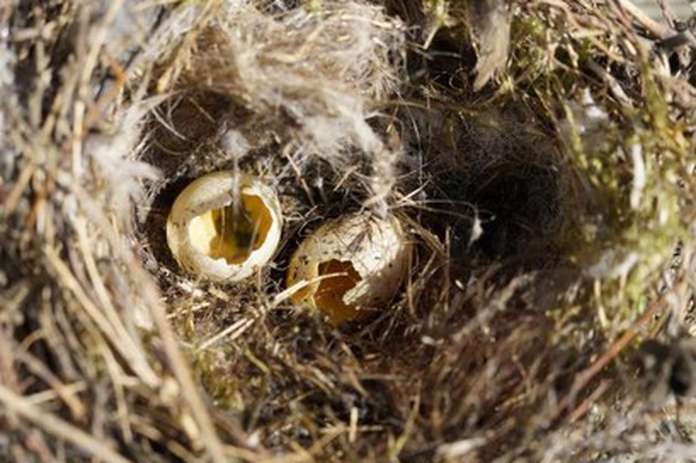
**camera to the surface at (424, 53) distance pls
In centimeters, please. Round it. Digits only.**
19

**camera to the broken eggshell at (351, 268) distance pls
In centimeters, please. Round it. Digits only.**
19

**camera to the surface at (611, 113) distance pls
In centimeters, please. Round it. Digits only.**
17

